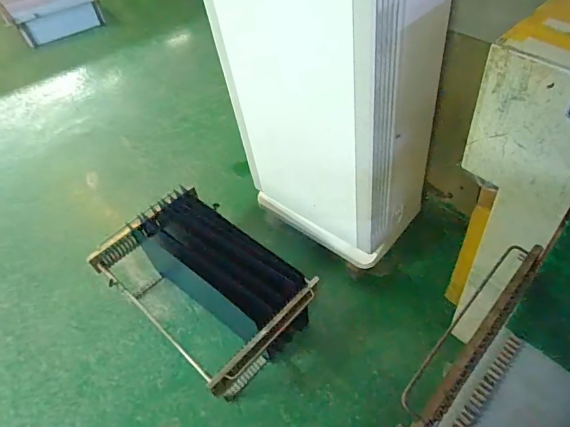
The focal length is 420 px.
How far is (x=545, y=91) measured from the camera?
58.2 centimetres

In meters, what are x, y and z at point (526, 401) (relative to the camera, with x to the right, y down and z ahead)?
(0.487, 0.376, 0.802)

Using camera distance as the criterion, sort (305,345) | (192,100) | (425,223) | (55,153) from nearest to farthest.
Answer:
(305,345) → (425,223) → (55,153) → (192,100)

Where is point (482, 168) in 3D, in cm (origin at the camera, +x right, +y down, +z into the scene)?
(38.7, -8.9, 76.8)

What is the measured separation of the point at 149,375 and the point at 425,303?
39.54 inches

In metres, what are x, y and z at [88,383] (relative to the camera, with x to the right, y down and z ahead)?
(-0.639, 0.563, 1.556)

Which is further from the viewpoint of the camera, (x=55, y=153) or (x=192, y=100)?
(x=192, y=100)

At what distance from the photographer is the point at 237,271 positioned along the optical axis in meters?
1.366

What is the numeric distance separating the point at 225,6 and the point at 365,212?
75.2cm

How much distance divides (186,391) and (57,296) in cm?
71.3

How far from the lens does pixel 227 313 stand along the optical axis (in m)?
1.658

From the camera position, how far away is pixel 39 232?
2.080 m

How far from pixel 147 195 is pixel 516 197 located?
5.998 ft

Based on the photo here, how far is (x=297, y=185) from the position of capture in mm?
1594

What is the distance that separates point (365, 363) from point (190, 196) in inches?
34.99

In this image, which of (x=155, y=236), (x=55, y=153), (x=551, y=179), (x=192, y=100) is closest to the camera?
(x=551, y=179)

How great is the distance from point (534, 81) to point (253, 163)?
48.01 inches

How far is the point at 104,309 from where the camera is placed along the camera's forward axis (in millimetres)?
1722

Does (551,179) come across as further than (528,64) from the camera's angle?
Yes

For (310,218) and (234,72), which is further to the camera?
(310,218)

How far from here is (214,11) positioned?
1.215 m

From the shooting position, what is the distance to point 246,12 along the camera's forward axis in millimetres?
1165

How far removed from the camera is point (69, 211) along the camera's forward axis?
7.100 ft
